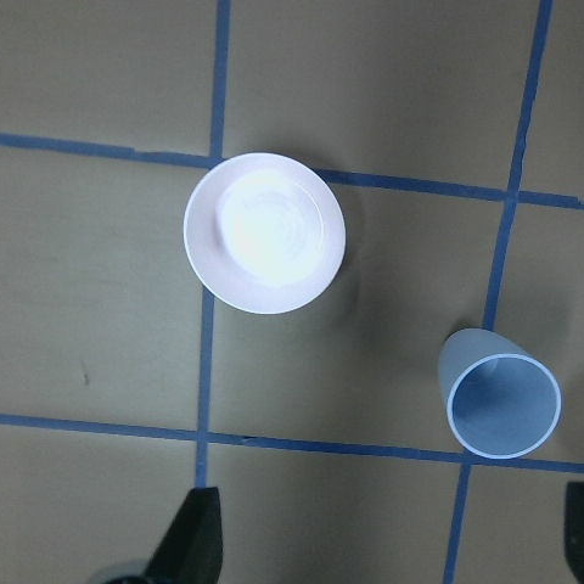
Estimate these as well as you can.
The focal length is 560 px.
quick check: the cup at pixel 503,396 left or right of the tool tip Right, no doubt.
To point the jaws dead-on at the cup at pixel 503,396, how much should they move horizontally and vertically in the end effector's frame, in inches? It's 4.5 in right and 2.2 in down in the gripper's frame.
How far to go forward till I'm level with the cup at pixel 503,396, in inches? Close to 11.5 in.
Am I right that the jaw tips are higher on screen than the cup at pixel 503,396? No.
